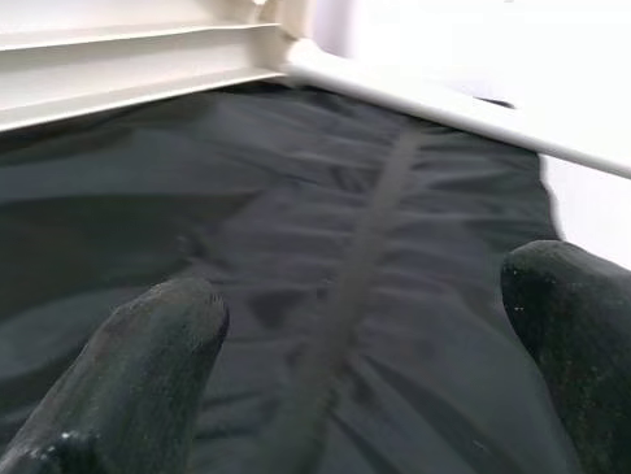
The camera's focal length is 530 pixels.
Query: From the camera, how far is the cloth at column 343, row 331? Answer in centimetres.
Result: I'd say 22.8 centimetres.
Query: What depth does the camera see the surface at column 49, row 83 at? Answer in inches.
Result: It's 14.5 inches away.
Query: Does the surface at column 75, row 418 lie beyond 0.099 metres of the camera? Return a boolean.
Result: false
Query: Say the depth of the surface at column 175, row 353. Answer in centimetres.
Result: Depth: 7.7 centimetres.
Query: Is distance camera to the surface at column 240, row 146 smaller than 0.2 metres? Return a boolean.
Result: false
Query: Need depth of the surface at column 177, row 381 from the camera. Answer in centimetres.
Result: 7.7 centimetres or so.
